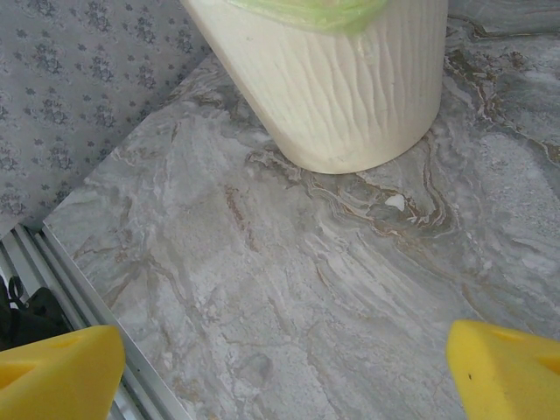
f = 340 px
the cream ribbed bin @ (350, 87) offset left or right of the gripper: 2 inches right
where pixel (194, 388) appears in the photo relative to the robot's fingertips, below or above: below
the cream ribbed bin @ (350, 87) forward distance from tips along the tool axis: 9 inches
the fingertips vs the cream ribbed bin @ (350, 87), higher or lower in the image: lower
